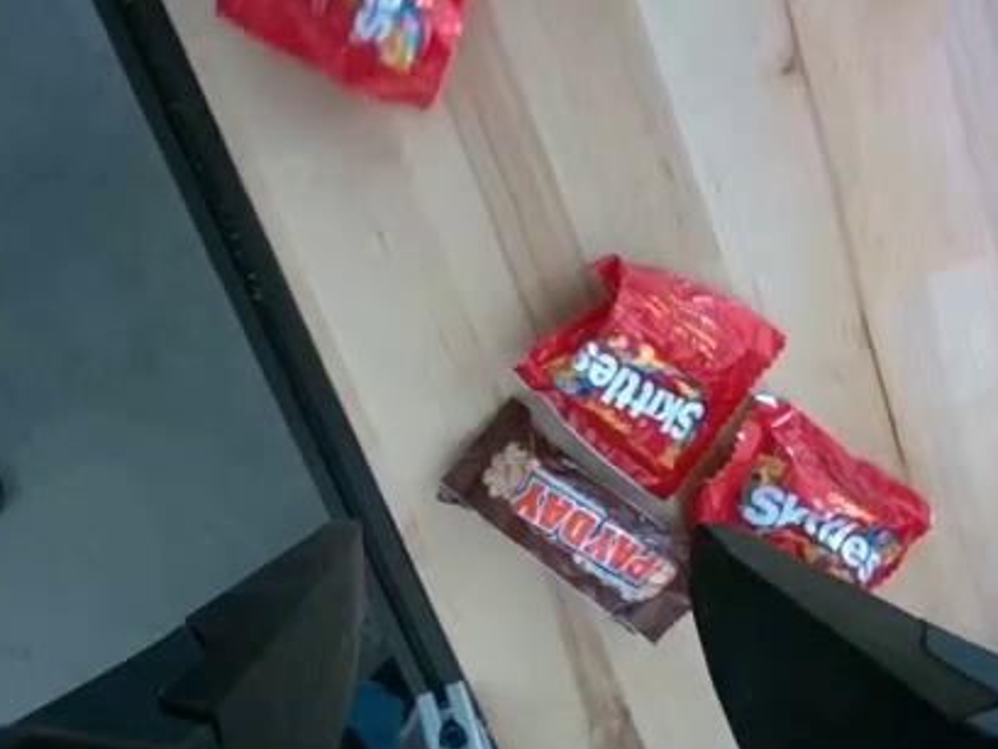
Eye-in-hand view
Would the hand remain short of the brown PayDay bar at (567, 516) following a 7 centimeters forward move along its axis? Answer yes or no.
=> Yes
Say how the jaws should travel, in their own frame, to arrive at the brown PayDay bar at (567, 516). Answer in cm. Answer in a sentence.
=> Go 2.0 centimeters to the right, 6.2 centimeters down and 14.0 centimeters forward.
